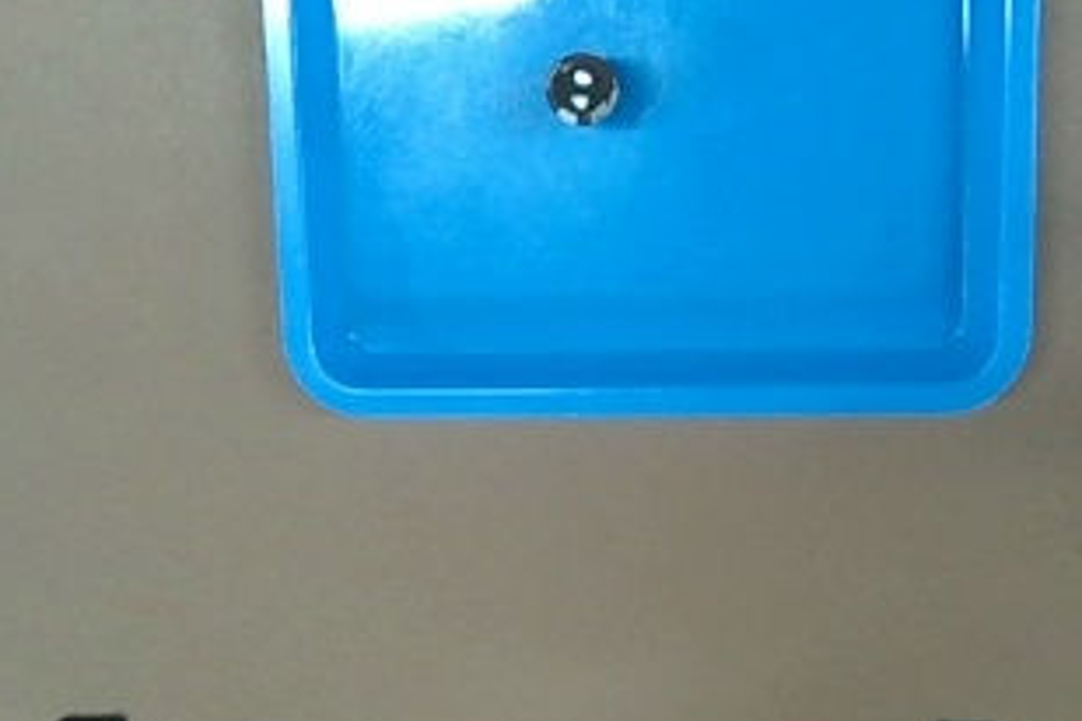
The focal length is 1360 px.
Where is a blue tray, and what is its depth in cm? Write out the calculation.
Pixel: (772, 201)
Edge pixels: (272, 109), (1035, 104)
Span in the image = sqrt((1035 - 272)**2 + (109 - 104)**2) = 763 px
True span ~ 33.5 cm
Distance from the camera = focal length * true span / span in the image = 1360 * 33.5 / 763 = 59.7 cm
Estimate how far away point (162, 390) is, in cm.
65.7
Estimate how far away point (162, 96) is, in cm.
63.2
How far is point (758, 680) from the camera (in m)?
0.666
